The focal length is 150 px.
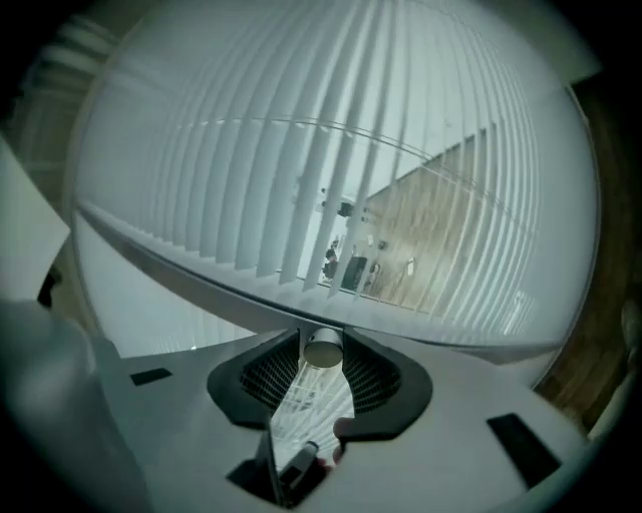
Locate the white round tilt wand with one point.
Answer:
(324, 349)

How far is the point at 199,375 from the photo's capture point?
43mm
